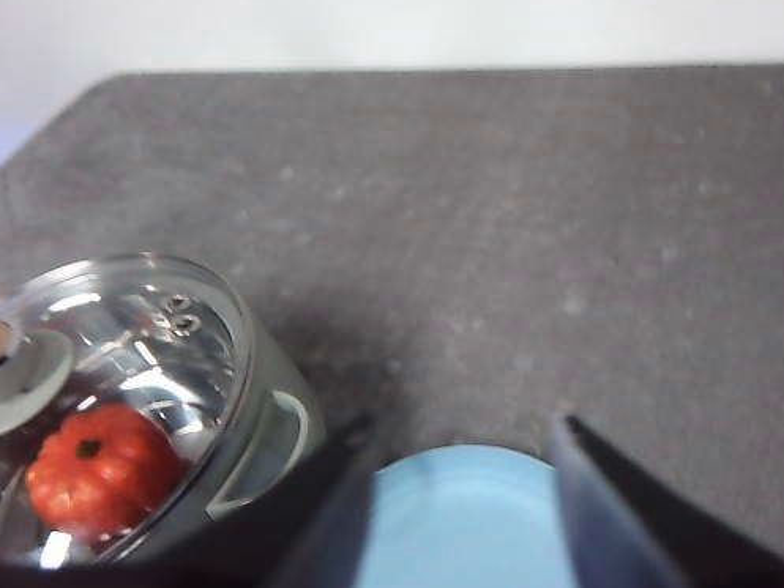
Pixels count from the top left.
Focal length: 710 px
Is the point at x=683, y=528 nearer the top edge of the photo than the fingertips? No.
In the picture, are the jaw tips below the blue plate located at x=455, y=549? No.
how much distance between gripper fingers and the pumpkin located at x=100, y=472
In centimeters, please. It measures 34.6cm.
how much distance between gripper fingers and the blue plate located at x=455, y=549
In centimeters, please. It measures 32.5cm.
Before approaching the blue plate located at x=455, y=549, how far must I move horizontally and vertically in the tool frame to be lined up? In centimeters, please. It's 0.7cm left and 22.9cm down.
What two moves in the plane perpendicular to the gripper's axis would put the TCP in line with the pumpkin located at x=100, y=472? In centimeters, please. Shift 20.5cm left and 16.7cm down.
